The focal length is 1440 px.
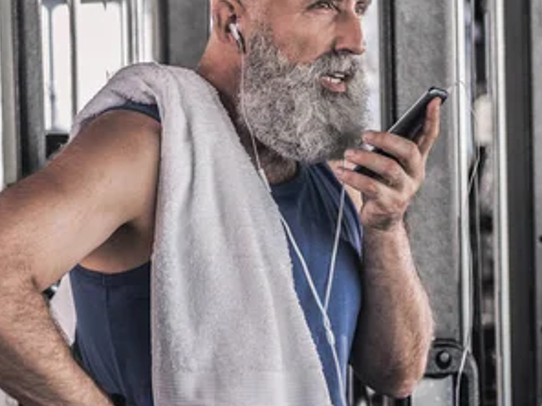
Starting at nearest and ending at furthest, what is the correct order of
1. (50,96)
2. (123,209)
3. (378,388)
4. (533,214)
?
(123,209) → (378,388) → (533,214) → (50,96)

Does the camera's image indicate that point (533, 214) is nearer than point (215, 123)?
No

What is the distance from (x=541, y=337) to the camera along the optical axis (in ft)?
9.91

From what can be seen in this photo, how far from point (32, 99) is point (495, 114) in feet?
3.17

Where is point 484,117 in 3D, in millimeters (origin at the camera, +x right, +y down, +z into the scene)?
(978, -390, 6664)

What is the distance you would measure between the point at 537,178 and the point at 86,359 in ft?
4.90

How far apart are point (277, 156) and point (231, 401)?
33 cm

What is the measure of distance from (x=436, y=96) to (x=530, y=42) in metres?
1.30

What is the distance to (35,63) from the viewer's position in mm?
2266

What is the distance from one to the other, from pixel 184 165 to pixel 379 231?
0.30 m

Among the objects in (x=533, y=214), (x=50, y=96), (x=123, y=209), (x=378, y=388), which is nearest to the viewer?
(x=123, y=209)

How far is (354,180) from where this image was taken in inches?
66.4

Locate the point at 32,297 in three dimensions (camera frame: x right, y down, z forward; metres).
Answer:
(-0.25, 0.10, 1.50)

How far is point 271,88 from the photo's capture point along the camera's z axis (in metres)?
1.75

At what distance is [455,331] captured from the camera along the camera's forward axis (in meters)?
2.19

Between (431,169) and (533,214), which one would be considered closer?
(431,169)

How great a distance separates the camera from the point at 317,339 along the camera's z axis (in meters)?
1.77

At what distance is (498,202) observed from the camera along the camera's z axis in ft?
9.64

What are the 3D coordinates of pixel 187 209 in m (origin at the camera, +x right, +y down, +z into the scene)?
(-0.10, 0.01, 1.67)

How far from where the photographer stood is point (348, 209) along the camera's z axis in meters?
1.90

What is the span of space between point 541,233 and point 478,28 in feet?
13.7

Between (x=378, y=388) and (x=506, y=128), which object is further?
(x=506, y=128)

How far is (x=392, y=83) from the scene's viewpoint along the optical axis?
7.03ft
